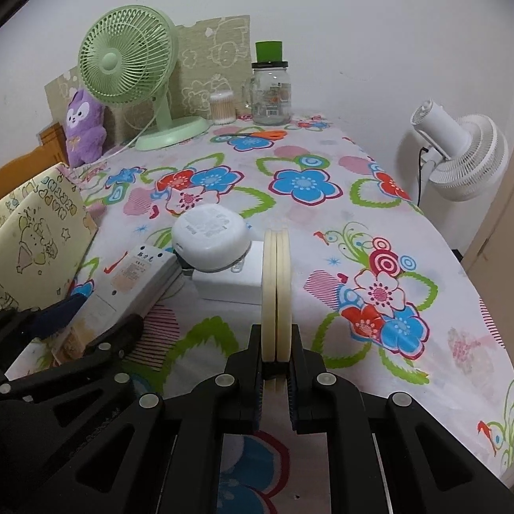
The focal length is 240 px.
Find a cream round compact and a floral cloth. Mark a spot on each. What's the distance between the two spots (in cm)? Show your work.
Cream round compact: pixel (210, 236), depth ≈ 13.8 cm
Floral cloth: pixel (386, 302), depth ≈ 15.6 cm
Offset in the image plane ≈ 12.3 cm
Depth offset = 15.6 - 13.8 = 1.8 cm
Straight-line distance = sqrt(offset in the image plane^2 + depth offset^2) = sqrt(12.3^2 + 1.8^2) = 12.4 cm
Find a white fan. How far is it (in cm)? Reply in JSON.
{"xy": [465, 159], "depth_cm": 40.6}
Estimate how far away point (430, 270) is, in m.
0.173
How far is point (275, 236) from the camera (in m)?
0.103
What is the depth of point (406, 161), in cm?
64.9
